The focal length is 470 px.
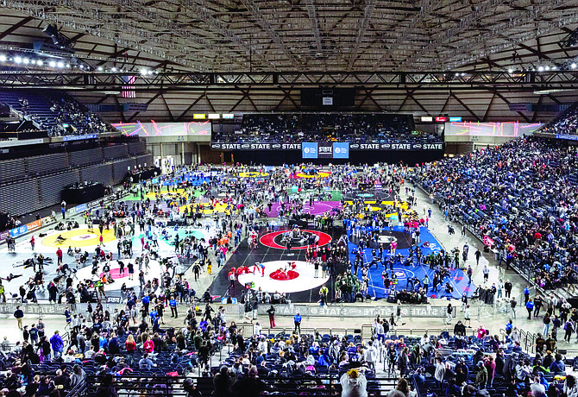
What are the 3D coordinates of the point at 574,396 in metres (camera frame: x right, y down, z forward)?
(5.79, 4.02, 9.64)

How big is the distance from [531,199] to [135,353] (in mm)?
31826

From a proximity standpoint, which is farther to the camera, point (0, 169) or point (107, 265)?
point (0, 169)

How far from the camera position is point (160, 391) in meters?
10.3

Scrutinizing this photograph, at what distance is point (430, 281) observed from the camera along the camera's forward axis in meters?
26.7

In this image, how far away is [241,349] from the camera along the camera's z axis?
16078 millimetres

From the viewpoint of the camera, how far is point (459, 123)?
7981 cm

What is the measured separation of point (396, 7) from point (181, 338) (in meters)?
20.0

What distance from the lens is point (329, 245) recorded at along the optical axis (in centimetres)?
3359

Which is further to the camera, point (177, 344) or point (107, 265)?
point (107, 265)

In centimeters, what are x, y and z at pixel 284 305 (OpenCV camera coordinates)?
(-22, 501, 2214)

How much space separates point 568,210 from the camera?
31.9 meters

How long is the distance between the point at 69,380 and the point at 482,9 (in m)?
24.2

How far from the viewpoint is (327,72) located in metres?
35.7

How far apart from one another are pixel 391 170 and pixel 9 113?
49852 mm

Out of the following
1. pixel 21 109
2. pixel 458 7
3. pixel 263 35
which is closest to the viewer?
pixel 458 7

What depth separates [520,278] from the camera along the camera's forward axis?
26562 mm

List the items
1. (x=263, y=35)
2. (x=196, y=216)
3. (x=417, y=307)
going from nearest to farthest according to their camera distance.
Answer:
(x=417, y=307)
(x=263, y=35)
(x=196, y=216)

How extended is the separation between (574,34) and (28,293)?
43.6 metres

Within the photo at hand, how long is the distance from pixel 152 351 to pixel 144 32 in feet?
78.6

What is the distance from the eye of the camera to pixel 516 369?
1229 centimetres

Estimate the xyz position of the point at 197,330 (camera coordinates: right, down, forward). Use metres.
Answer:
(-3.28, 4.77, 17.09)

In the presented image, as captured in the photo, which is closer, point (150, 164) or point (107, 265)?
point (107, 265)
